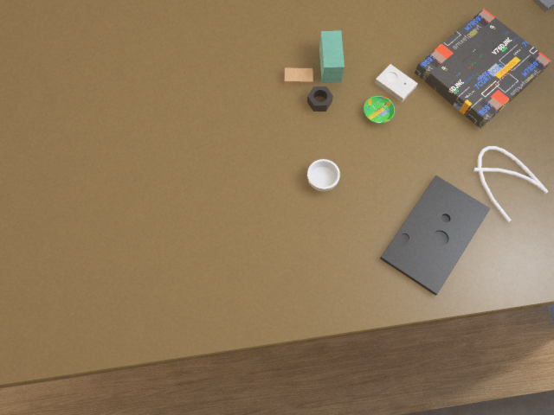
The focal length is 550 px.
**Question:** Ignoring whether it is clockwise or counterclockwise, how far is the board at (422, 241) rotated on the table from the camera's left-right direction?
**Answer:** ~54 deg

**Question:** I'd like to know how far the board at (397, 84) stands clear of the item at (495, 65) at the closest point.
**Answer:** ~20 mm

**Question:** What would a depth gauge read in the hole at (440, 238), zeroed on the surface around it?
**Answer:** ~5 mm

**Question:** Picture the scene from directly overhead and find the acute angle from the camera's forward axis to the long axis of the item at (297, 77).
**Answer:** ~90 deg

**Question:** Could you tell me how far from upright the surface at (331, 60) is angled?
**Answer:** ~90 deg

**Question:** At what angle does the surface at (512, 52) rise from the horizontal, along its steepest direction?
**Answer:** ~0 deg

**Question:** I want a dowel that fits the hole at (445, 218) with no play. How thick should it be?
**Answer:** ~15 mm

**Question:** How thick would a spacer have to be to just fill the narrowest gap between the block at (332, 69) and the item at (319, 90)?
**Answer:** ~20 mm

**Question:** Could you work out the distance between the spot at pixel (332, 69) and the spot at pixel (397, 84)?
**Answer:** ~121 mm

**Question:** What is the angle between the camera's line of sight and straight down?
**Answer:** ~21 deg

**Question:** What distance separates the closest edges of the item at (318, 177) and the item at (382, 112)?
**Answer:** ~109 mm

